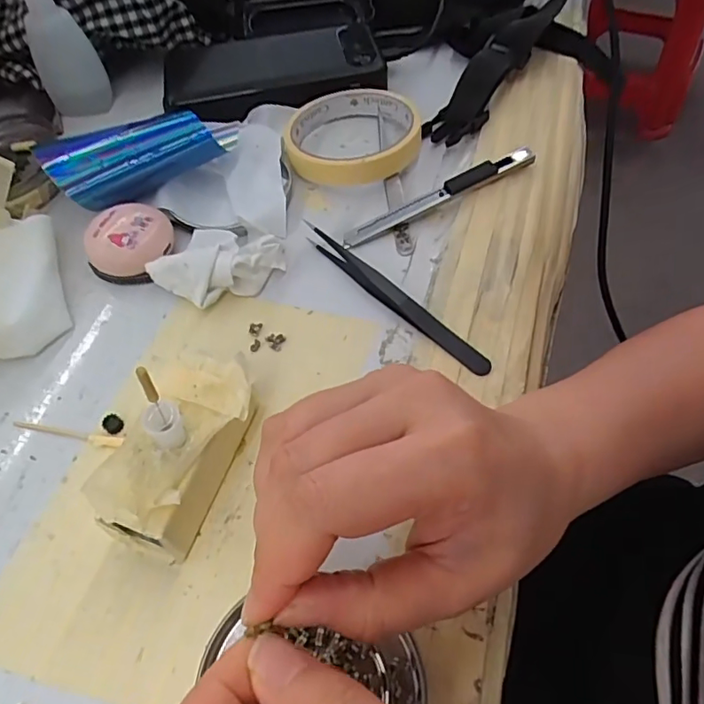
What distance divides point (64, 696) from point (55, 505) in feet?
0.253

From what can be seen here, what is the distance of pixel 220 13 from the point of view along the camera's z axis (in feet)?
1.441

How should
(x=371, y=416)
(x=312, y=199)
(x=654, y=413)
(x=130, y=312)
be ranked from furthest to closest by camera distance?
(x=312, y=199)
(x=130, y=312)
(x=654, y=413)
(x=371, y=416)

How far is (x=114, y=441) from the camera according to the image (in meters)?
0.252

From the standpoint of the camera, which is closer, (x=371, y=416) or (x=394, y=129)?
(x=371, y=416)

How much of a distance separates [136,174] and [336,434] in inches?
9.62

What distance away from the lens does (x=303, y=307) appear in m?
0.298

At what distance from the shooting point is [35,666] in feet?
0.658

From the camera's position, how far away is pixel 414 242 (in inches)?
12.60

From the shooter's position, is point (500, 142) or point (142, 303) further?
point (500, 142)

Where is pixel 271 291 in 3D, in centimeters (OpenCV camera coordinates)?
(-4.5, -3.4, 30.4)

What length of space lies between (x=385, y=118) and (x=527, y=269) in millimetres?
162

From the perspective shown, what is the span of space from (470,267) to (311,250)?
92mm

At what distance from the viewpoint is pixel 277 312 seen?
0.295m

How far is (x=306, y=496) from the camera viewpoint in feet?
0.445

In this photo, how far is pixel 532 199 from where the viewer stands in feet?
1.088

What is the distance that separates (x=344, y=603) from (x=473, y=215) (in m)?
0.242

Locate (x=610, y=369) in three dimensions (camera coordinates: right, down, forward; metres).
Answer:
(0.130, 0.009, 0.278)

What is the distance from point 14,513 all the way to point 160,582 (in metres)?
0.078

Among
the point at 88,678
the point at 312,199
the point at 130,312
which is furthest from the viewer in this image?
the point at 312,199

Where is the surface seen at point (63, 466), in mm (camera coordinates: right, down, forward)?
(-134, 53, 247)

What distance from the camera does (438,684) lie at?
0.192 meters

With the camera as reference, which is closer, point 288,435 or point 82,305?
point 288,435
